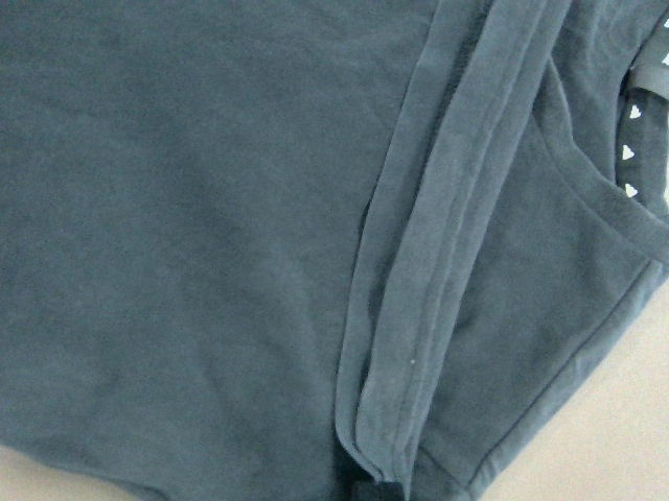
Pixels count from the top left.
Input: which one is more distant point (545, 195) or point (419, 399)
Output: Point (545, 195)
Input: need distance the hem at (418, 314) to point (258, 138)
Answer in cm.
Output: About 9 cm
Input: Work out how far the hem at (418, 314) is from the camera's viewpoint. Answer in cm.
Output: About 18 cm
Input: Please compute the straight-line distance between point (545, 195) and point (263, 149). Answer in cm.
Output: About 12 cm
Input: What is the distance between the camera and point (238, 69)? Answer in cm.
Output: About 19 cm
